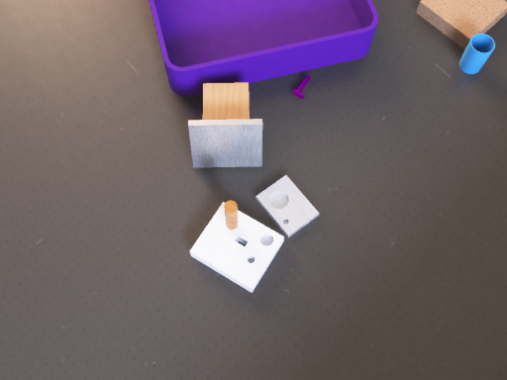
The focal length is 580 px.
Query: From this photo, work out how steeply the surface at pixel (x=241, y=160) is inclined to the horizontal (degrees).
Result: 72 deg
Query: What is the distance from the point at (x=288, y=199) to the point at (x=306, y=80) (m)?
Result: 0.17 meters
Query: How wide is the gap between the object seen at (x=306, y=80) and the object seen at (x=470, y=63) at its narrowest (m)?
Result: 0.20 meters
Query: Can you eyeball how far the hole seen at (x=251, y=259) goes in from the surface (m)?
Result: 0.01 meters
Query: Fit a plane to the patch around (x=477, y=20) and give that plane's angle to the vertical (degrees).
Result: 90 deg
